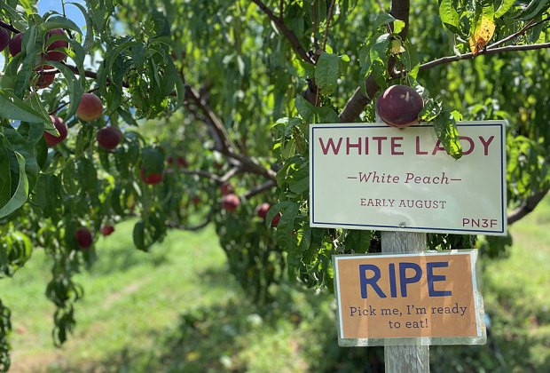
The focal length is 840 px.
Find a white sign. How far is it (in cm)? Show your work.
Location: (407, 178)
Opposite edges: (310, 174), (505, 183)
Apparent span = √((505 − 310)² + (183 − 174)²) = 195 px
Physical span ≈ 30.9 cm
Distance = focal length × physical span ÷ apparent span = 840 × 30.9 ÷ 195 = 133.1 cm
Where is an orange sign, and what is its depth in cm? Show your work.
Location: (409, 297)
Opposite edges: (338, 296), (482, 301)
Apparent span = √((482 − 338)² + (301 − 296)²) = 144 px
Physical span ≈ 22.9 cm
Distance = focal length × physical span ÷ apparent span = 840 × 22.9 ÷ 144 = 133.6 cm
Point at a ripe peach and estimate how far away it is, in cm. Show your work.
Location: (399, 106)
Opposite edges: (376, 109), (423, 103)
Apparent span = √((423 − 376)² + (109 − 103)²) = 47 px
Physical span ≈ 7.1 cm
Distance = focal length × physical span ÷ apparent span = 840 × 7.1 ÷ 47 = 126.9 cm
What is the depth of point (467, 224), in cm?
131.0
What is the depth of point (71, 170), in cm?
169.6
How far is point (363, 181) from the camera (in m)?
1.344
